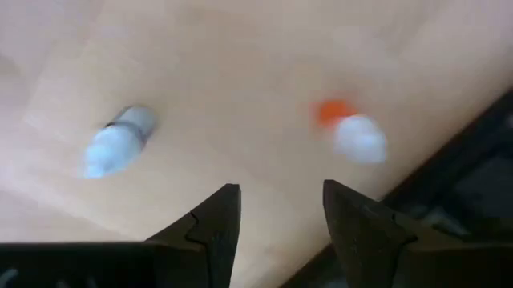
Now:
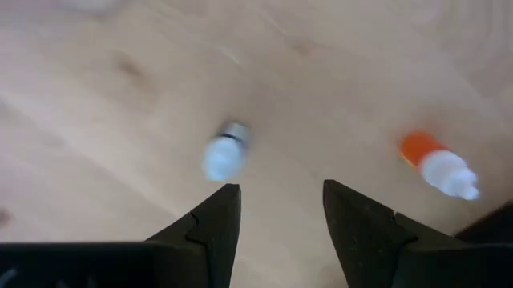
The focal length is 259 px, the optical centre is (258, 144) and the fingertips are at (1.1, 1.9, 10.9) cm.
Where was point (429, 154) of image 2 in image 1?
[343, 121]
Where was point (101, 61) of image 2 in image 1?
out of view
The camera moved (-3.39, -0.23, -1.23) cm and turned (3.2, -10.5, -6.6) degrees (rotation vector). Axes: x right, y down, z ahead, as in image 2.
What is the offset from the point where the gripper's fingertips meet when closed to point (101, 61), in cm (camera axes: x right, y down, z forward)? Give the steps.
Match in image 1: out of view, so can't triangulate
Depth ≈ 14.8 cm
Right of the camera = (x - centre x) × depth / focal length = (101 - 258) × 14.8 / 259 = -9.0 cm
Down from the camera = (y - centre y) × depth / focal length = (61 - 144) × 14.8 / 259 = -4.7 cm
Offset = (right, down, depth) - fingertips = (-9.0, -4.7, 14.8) - (1.1, 1.9, 10.9) = (-10.1, -6.6, 3.9) cm
Would the fingertips close on that exact spot? no
